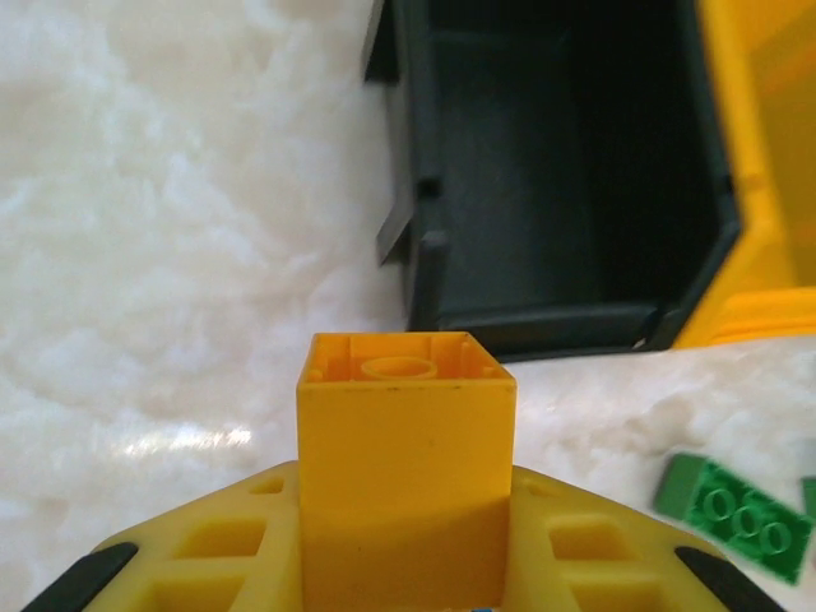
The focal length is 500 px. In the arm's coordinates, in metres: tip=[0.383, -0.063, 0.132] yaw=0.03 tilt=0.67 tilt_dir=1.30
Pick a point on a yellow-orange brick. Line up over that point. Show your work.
Yellow-orange brick: at (406, 459)
Going straight down, the gripper lands at: (403, 493)
Offset right in the picture ≈ -0.005 m
Offset up in the picture ≈ 0.009 m
Picture right, in the arm's axes = (cos(yaw), sin(yaw)) = (cos(0.03), sin(0.03)) = (1.000, 0.030)
Picture up, in the arm's axes = (-sin(yaw), cos(yaw)) = (-0.030, 1.000)
Move = offset right · picture right + offset up · picture up = -0.005 · (1.000, 0.030) + 0.009 · (-0.030, 1.000) = (-0.005, 0.009) m
Target = tip + move = (0.383, -0.063) + (-0.005, 0.009) = (0.378, -0.054) m
Length of the move = √((-0.005)² + 0.009²) = 0.010 m
Lined up before moving (within 0.02 m)? 0.010 < 0.02, so yes
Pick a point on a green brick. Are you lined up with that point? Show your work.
Green brick: at (737, 510)
Going straight down, the gripper lands at: (403, 493)
Offset right in the picture ≈ 0.180 m
Offset up in the picture ≈ -0.031 m
Picture right, in the arm's axes = (cos(yaw), sin(yaw)) = (cos(0.03), sin(0.03)) = (1.000, 0.030)
Picture up, in the arm's axes = (-sin(yaw), cos(yaw)) = (-0.030, 1.000)
Move = offset right · picture right + offset up · picture up = 0.180 · (1.000, 0.030) + (-0.031) · (-0.030, 1.000) = (0.181, -0.026) m
Target = tip + move = (0.383, -0.063) + (0.181, -0.026) = (0.564, -0.089) m
Length of the move = √(0.181² + (-0.026)²) = 0.183 m
Lined up (within 0.02 m)? 0.183 ≥ 0.02, so no
